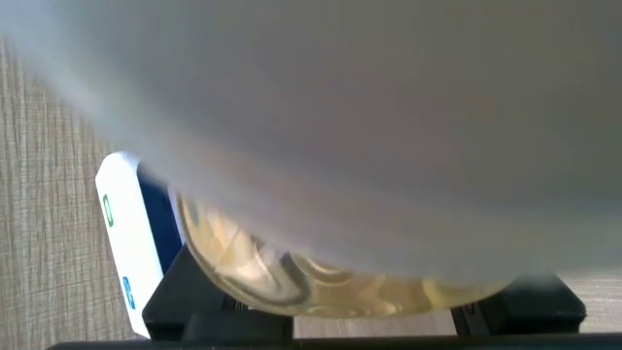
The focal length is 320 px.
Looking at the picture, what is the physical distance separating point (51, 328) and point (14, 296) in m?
0.023

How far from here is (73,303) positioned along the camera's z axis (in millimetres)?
161

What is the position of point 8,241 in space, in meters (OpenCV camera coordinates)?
(-0.148, 0.034, 0.153)

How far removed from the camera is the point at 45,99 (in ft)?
0.567

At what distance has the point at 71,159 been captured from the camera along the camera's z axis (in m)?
0.175

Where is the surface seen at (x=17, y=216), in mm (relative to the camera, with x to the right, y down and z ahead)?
(-147, 22, 157)

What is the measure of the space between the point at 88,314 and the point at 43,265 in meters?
0.034

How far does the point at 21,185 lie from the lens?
161 mm

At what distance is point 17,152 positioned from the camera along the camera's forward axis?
0.163 meters

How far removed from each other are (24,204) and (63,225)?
20 millimetres

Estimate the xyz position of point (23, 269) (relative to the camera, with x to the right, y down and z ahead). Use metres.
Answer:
(-0.141, 0.048, 0.154)

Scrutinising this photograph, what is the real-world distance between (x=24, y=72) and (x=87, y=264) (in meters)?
0.111

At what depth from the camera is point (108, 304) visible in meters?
0.169

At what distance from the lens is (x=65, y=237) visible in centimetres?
16.6

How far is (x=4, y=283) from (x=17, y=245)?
1.8 cm

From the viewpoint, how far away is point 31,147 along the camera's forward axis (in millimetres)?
166

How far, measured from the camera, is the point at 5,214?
0.508 ft
